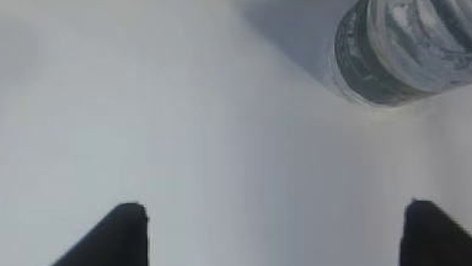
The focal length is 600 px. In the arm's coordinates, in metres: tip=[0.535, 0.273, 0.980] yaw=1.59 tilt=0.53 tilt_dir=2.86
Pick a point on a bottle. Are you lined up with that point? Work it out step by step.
Bottle: pixel (462, 4)
Going straight down, the gripper lands at: (203, 197)
Error right in the picture ≈ 0.077 m
Error up in the picture ≈ 0.072 m
Picture right, in the arm's axes = (cos(yaw), sin(yaw)) = (cos(1.59), sin(1.59)) = (-0.019, 1.000)
Picture up, in the arm's axes = (-sin(yaw), cos(yaw)) = (-1.000, -0.019)
Move = error right · picture right + error up · picture up = 0.077 · (-0.019, 1.000) + 0.072 · (-1.000, -0.019) = (-0.073, 0.076) m
Goal = tip + move = (0.535, 0.273) + (-0.073, 0.076) = (0.462, 0.349) m
Length of the move = √((-0.073)² + 0.076²) = 0.105 m
Lined up (within 0.02 m)? 0.105 ≥ 0.02, so no
